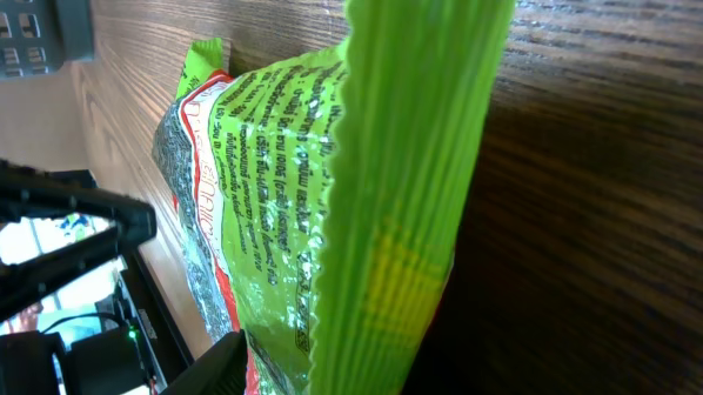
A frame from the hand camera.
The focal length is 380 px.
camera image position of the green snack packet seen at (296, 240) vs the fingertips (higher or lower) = higher
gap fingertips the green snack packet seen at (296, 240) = 4.1 cm
